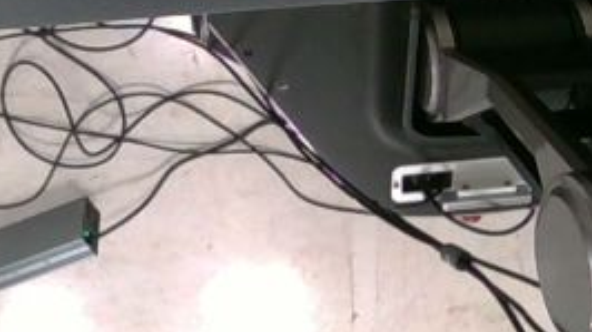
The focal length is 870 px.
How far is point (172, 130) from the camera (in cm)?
135.6
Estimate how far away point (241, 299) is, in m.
1.61
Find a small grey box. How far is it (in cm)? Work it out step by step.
Pixel: (30, 248)
Endpoints: (28, 219), (46, 270)
Apparent span = √((46 - 28)² + (270 - 219)²) = 54 px
Actual span ≈ 9.1 cm
Distance = focal length · actual span / apparent span = 870 · 9.1 / 54 = 146.6 cm
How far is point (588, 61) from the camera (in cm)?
81.6
